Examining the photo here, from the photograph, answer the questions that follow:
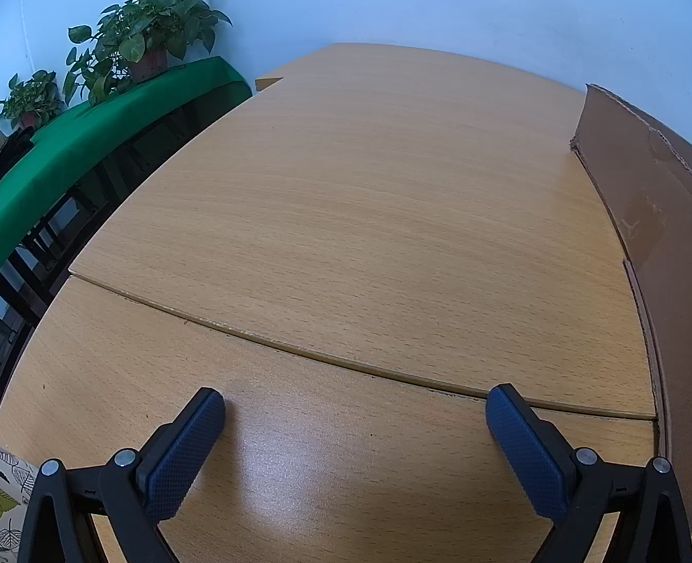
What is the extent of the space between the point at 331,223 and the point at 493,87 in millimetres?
413

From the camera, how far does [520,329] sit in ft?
0.415

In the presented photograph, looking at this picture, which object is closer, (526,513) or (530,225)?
(526,513)

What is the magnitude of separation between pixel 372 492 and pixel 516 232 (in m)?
0.156

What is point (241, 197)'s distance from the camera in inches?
7.62

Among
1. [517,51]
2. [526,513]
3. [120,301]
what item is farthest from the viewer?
[517,51]

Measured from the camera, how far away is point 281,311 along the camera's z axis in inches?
5.42

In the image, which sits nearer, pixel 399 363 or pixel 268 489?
pixel 268 489

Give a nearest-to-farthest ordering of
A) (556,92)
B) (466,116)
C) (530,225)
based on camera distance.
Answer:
1. (530,225)
2. (466,116)
3. (556,92)

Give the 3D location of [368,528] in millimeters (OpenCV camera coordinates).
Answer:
(7, 83, 83)

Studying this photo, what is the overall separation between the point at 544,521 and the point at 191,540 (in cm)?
13.3

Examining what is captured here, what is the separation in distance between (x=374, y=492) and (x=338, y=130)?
25.9 centimetres

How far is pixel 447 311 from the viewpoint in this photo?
0.134 meters

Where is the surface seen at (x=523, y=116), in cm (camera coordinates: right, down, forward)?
(21.5, -20.5, 30.2)

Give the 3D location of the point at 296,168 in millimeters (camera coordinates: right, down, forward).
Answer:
(-36, -80, 212)

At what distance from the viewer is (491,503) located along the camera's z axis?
0.083 metres

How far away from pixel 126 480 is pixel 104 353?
0.337 feet

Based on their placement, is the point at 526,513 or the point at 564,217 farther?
the point at 564,217

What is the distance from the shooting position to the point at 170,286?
15.0 centimetres

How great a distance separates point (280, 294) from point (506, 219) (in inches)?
5.47

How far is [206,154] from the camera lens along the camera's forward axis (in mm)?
242

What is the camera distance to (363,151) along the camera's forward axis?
0.737 feet

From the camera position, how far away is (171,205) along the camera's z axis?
7.73 inches
